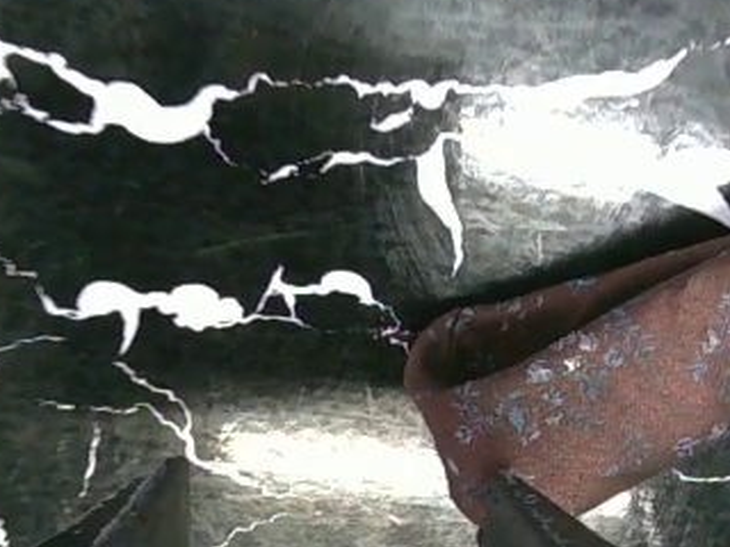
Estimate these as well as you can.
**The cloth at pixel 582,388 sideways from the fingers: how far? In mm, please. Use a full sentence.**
The off-center distance of the cloth at pixel 582,388 from the gripper centerline is 41 mm right.

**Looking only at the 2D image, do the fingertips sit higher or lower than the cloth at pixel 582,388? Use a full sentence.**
In the 2D image, the fingertips appear lower than the cloth at pixel 582,388.

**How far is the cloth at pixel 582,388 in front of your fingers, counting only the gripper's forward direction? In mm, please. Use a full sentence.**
The approach-axis offset between the TCP and the cloth at pixel 582,388 is 11 mm.

